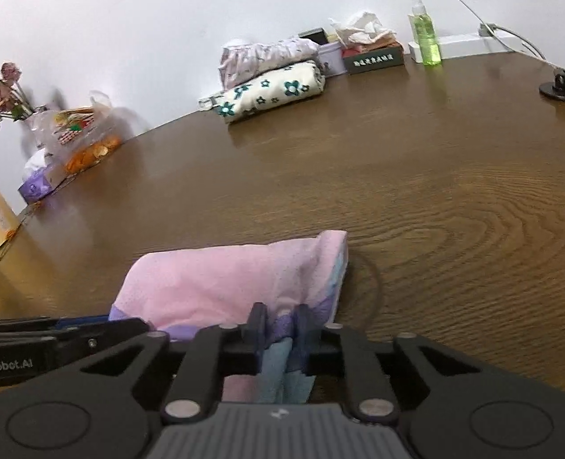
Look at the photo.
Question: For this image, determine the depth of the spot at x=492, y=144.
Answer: About 23.8 cm from the camera.

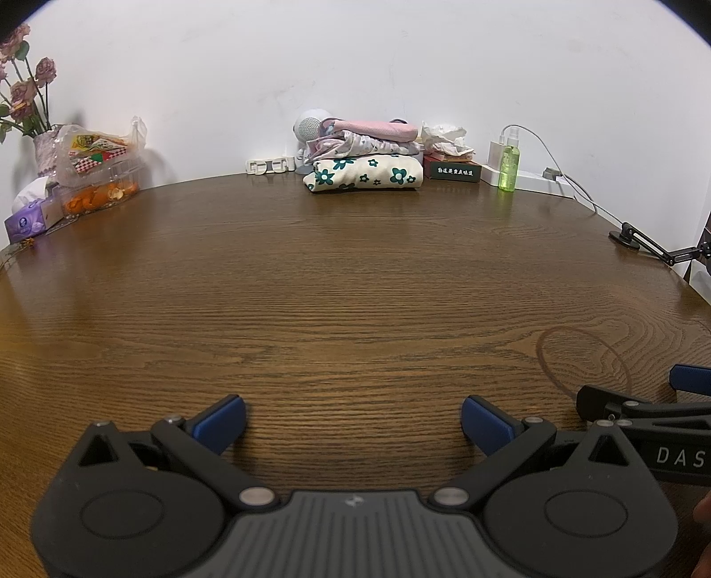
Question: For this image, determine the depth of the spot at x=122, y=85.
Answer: About 48.7 cm from the camera.

